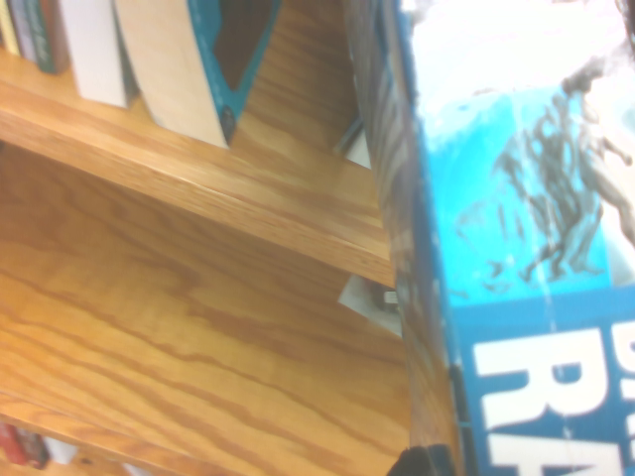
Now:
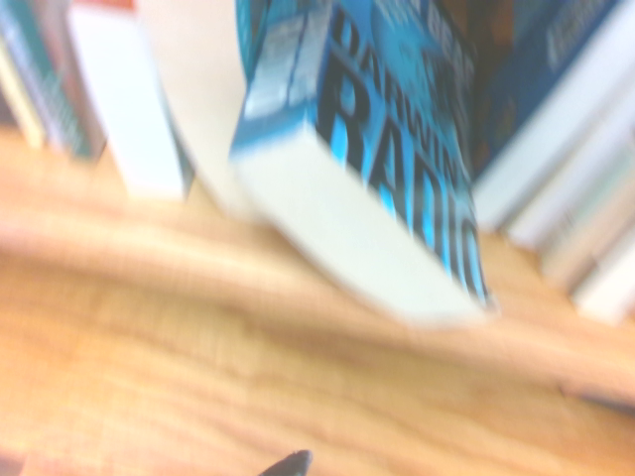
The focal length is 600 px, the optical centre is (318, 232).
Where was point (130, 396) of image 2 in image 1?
[70, 355]
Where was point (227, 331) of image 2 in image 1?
[171, 309]
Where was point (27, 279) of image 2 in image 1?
out of view
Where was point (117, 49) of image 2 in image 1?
out of view
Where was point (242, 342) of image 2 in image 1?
[184, 320]
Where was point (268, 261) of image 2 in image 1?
[186, 164]
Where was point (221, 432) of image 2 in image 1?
[153, 397]
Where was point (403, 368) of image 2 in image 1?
[334, 360]
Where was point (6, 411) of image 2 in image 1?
out of view
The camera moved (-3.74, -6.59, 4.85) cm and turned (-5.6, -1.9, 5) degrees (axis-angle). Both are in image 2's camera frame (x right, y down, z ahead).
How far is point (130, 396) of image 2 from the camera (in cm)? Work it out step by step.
In image 1: (70, 355)
Lens distortion: small
Corrected for the turn = (70, 355) rotated by (5.6, 1.9, -5) degrees = (106, 313)
Disparity in y = 313 - 396 = -83 px
Pixels from centre = 313 - 232 = 81 px
Depth = (focal length * move down - pixels from centre * move ahead) / disparity = (600 * (-6.59) - 81 * 4.85) / (-83) = (-3954 - 392.85) / (-83) = -4346.85 / (-83) = 52.4 cm
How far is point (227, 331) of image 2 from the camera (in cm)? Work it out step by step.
In image 1: (171, 309)
Lens distortion: small
Corrected for the turn = (171, 309) rotated by (5.6, 1.9, -5) degrees = (198, 261)
Disparity in y = 261 - 331 = -70 px
Pixels from centre = 261 - 232 = 29 px
Depth = (focal length * move down - pixels from centre * move ahead) / disparity = (600 * (-6.59) - 29 * 4.85) / (-70) = (-3954 - 140.65) / (-70) = -4094.65 / (-70) = 58.5 cm
